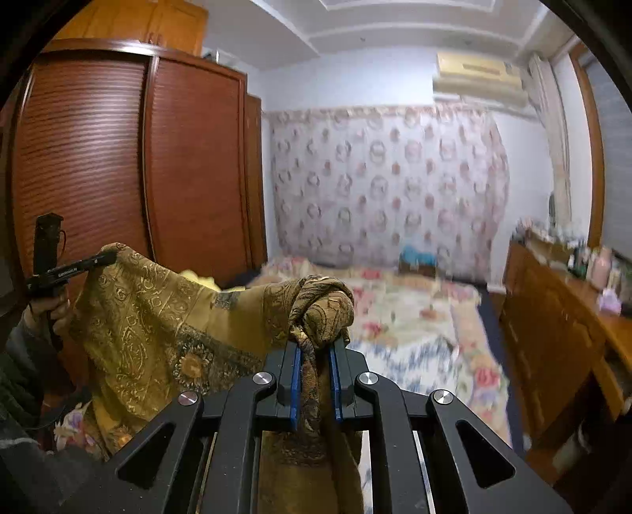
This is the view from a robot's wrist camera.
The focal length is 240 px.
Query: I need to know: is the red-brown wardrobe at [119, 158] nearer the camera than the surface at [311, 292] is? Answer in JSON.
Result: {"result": false}
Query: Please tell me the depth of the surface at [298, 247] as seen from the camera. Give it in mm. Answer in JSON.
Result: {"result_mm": 2479}
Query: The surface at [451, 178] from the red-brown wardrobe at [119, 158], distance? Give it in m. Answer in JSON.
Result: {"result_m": 2.22}
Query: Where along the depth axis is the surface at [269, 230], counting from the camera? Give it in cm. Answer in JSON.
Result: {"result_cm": 254}
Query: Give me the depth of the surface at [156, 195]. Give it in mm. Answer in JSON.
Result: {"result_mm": 947}
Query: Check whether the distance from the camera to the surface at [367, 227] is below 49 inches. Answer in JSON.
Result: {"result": false}
